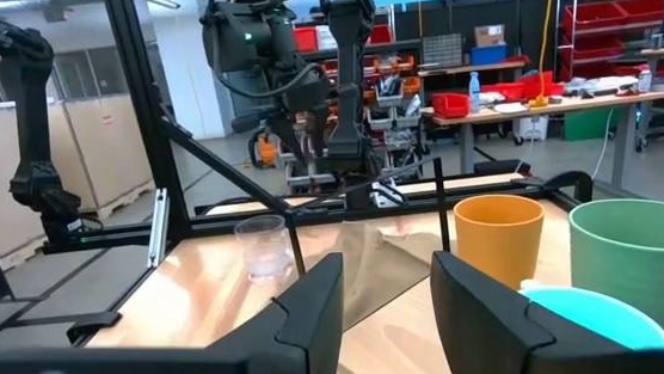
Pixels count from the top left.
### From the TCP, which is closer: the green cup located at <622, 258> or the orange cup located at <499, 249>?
The green cup.

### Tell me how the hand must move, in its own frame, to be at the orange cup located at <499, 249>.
Right 114 mm, then down 94 mm, then forward 191 mm.

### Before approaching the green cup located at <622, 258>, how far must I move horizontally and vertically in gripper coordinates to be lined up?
Right 148 mm, then down 54 mm.

